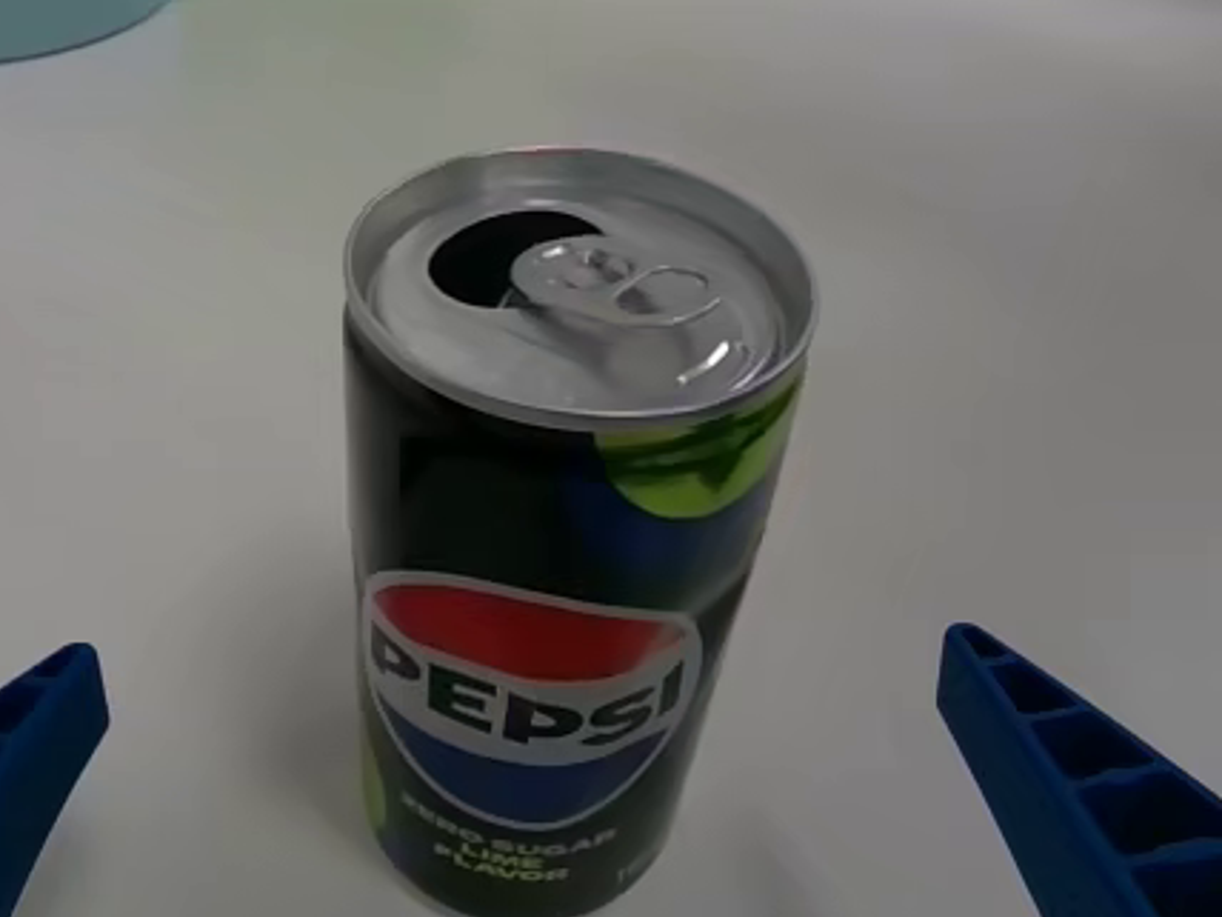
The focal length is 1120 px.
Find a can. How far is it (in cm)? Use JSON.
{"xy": [572, 532], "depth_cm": 11.6}
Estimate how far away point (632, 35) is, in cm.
44.3
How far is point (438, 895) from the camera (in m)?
0.168
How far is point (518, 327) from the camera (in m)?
0.121
